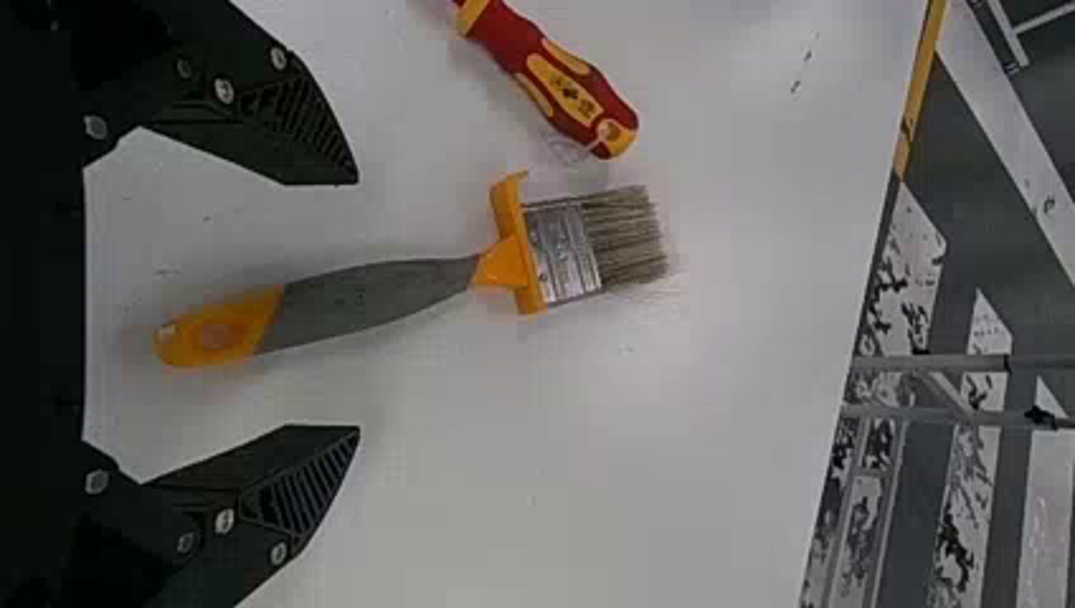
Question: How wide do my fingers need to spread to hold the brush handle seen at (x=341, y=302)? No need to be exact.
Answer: Approximately 21 mm.

